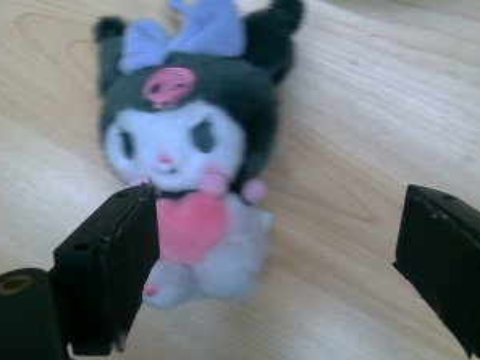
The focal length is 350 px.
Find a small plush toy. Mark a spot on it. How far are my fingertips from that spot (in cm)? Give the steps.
Where the fingertips would meet: at (276, 214), depth ~ 11.2 cm
Small plush toy: at (188, 125), depth ~ 12.6 cm
Forward = object depth - fingertip depth = 12.6 - 11.2 = 1.4 cm
Right of the fingertips ~ -3.0 cm
Down from the fingertips ~ -3.1 cm
Straight-line distance = sqrt(forward**2 + right**2 + down**2) = sqrt(1.4**2 + (-3.0)**2 + (-3.1)**2) = 4.5 cm
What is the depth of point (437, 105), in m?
0.169
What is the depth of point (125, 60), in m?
0.138
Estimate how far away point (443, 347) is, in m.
0.171
